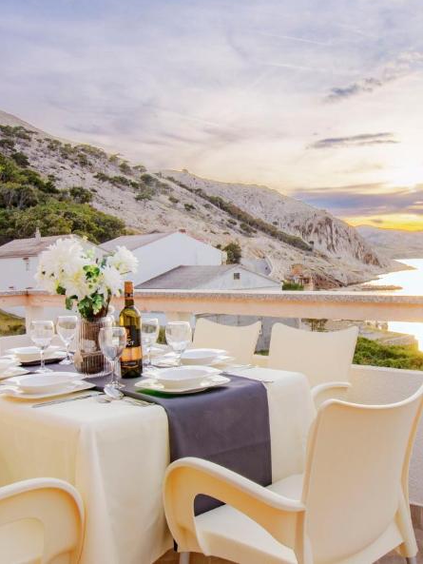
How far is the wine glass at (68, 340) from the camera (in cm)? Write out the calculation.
Edge pixels: (67, 315), (62, 363)
Real size ~ 18.2 cm
Apparent size = sqrt((67 - 62)**2 + (363 - 315)**2) = 48 px
Focal length ~ 600 px
Depth = focal length * real size / apparent size = 600 * 18.2 / 48 = 227.5 cm
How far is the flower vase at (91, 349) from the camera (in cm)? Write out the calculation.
Edge pixels: (96, 316), (87, 375)
Real size ~ 22.1 cm
Apparent size = sqrt((96 - 87)**2 + (375 - 316)**2) = 60 px
Depth = focal length * real size / apparent size = 600 * 22.1 / 60 = 221.0 cm
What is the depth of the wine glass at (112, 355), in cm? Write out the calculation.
Edge pixels: (112, 325), (112, 399)
Real size ~ 23.2 cm
Apparent size = 399 - 325 = 74 px
Depth = focal length * real size / apparent size = 600 * 23.2 / 74 = 188.1 cm
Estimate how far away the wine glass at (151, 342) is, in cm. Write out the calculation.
Edge pixels: (150, 317), (150, 366)
Real size ~ 17.8 cm
Apparent size = 366 - 317 = 49 px
Depth = focal length * real size / apparent size = 600 * 17.8 / 49 = 218.0 cm
